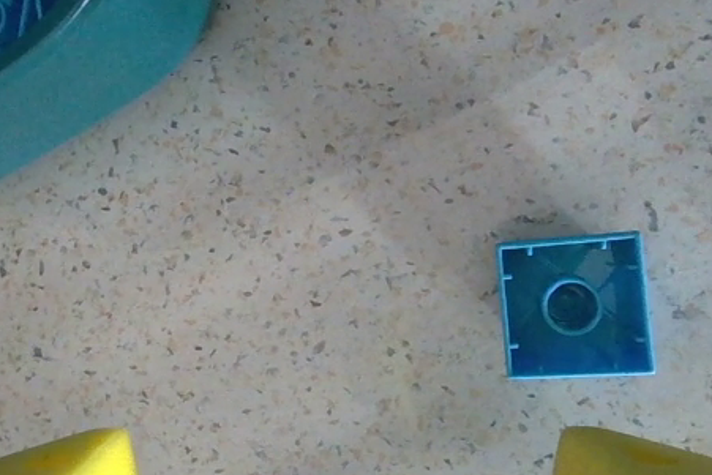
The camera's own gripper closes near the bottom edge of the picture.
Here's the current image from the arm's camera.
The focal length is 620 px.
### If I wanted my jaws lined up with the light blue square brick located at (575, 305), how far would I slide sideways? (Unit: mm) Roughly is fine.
54 mm right

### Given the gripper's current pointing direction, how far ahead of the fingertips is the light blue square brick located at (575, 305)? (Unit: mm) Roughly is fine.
53 mm

